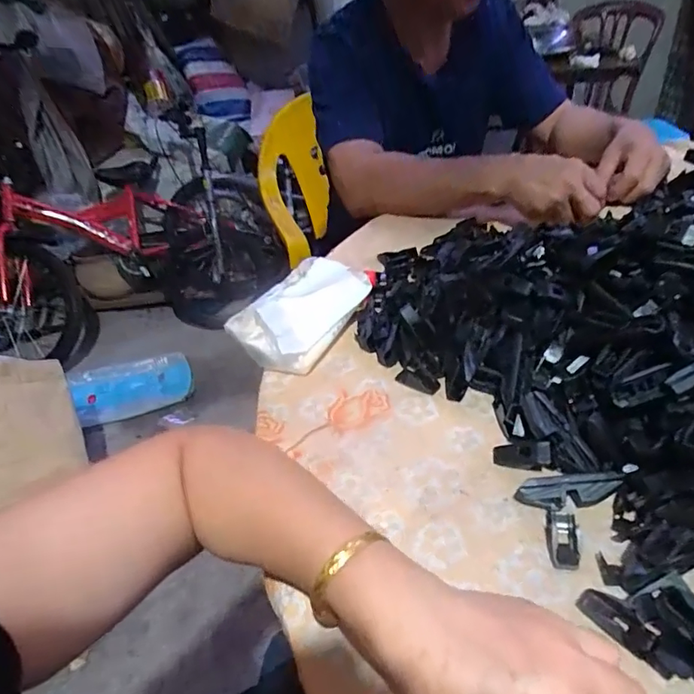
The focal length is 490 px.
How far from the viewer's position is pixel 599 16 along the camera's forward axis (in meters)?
2.268

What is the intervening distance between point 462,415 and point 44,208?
63.06 inches

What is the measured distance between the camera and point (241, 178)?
1922 mm

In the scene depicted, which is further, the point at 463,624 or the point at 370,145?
the point at 370,145

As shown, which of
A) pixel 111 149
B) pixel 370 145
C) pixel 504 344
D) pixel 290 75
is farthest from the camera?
pixel 290 75

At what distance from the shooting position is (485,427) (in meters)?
0.395

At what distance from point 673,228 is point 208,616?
1077 millimetres

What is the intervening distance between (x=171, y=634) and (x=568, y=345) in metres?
0.997

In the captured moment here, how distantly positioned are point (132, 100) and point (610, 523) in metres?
1.805

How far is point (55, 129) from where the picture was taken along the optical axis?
5.143ft

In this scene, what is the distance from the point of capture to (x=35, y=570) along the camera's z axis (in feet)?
0.776

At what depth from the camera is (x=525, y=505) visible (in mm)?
339

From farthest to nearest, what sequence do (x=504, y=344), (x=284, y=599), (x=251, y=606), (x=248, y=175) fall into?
(x=248, y=175) > (x=251, y=606) > (x=504, y=344) > (x=284, y=599)

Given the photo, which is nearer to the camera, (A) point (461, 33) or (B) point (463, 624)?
(B) point (463, 624)

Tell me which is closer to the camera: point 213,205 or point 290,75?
point 213,205

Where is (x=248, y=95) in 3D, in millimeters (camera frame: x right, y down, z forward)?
(-404, -1032, 2152)

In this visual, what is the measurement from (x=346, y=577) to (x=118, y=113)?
176.6cm

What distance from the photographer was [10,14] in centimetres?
142.3

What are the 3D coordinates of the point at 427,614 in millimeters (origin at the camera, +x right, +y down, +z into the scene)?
(38, 128, 221)

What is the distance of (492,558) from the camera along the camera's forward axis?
307mm

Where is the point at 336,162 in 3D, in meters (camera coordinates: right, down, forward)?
(-0.014, -0.273, 0.759)

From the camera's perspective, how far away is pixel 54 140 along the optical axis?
1.575m

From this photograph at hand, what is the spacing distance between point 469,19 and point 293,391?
0.797 meters
